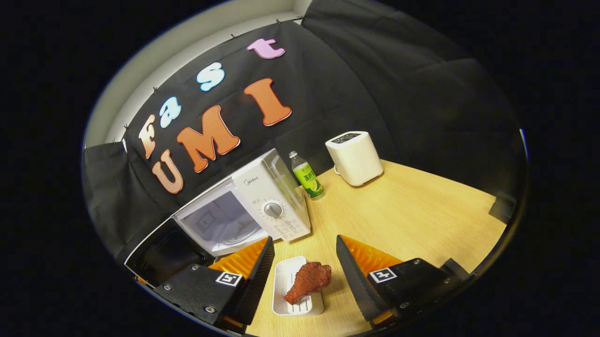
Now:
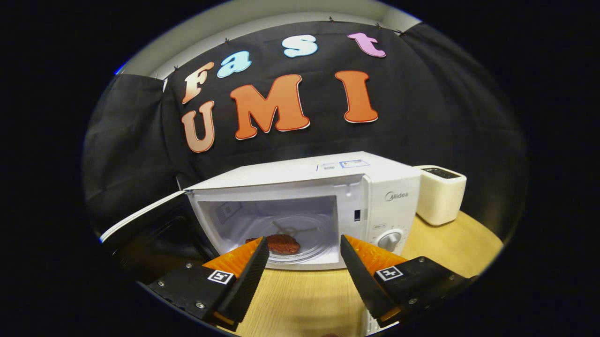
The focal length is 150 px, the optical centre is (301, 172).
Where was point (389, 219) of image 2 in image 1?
[258, 196]
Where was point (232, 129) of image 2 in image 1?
[191, 166]
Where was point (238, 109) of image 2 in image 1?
[187, 149]
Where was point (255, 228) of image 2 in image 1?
[228, 229]
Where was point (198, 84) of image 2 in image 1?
[151, 138]
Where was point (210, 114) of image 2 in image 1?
[170, 160]
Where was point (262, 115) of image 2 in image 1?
[205, 148]
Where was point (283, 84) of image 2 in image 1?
[209, 118]
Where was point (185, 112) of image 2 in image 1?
[152, 165]
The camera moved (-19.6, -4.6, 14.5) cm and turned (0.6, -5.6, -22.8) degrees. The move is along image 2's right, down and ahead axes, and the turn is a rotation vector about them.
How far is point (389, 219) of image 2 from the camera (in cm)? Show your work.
Same point in image 1: (258, 196)
Lens distortion: too large to triangulate
Depth by eye ≈ 17.0 cm
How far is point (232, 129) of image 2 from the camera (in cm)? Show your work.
Same point in image 1: (191, 166)
Lens distortion: too large to triangulate
Depth by eye ≈ 65.0 cm
